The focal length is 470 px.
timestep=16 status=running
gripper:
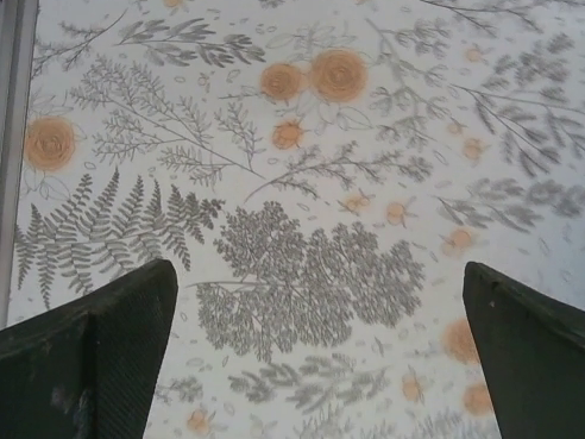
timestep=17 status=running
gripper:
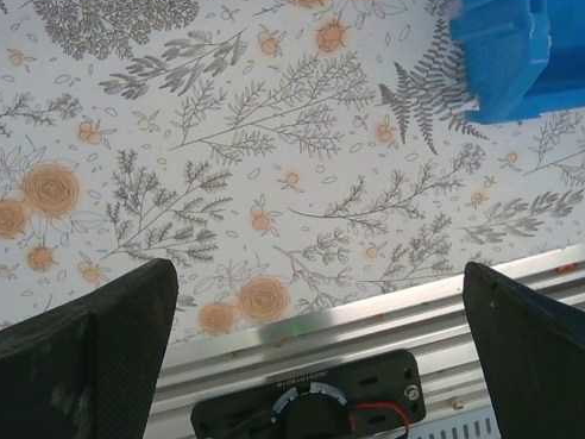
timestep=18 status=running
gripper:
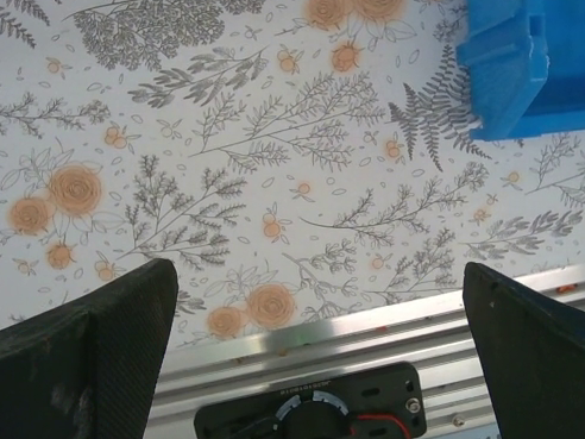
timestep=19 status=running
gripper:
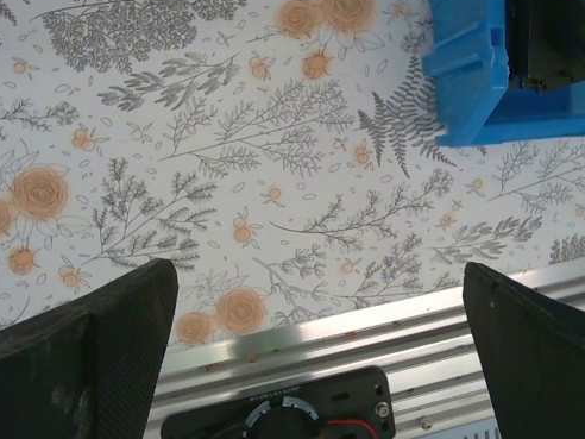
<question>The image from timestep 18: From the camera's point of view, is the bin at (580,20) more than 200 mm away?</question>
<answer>yes</answer>
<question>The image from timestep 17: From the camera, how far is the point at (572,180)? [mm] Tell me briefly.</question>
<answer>That's 375 mm.</answer>
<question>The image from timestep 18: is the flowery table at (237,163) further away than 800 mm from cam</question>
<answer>no</answer>
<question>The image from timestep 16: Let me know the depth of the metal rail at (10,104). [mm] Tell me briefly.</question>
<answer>373 mm from the camera.</answer>
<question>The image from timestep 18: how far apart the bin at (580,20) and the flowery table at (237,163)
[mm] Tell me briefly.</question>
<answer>It's about 301 mm.</answer>
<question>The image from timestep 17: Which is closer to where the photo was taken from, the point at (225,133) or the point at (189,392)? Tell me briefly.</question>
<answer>The point at (225,133) is closer to the camera.</answer>
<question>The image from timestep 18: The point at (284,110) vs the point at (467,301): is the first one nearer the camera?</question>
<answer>no</answer>
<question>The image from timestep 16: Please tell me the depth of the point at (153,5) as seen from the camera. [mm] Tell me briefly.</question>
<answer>347 mm from the camera.</answer>
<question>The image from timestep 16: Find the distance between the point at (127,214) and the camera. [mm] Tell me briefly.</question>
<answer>Close to 338 mm.</answer>
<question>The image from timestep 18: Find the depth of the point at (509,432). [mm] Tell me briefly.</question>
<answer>Its depth is about 114 mm.</answer>
